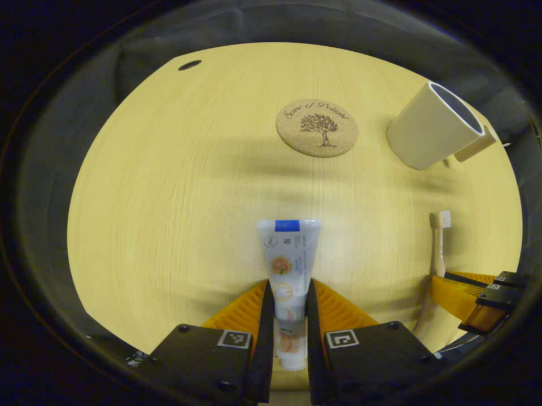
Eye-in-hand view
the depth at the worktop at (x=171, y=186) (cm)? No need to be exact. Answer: It's 17 cm away.
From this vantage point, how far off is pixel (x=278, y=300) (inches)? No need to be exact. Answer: It's roughly 4 in from the lens.
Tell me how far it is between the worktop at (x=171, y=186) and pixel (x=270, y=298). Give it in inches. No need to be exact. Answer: Close to 6 in.
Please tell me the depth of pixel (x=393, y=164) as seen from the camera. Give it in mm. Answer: Roughly 176 mm from the viewpoint.
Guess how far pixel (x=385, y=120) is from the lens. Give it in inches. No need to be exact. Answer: About 7 in from the camera.
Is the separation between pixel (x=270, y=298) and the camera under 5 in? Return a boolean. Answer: True
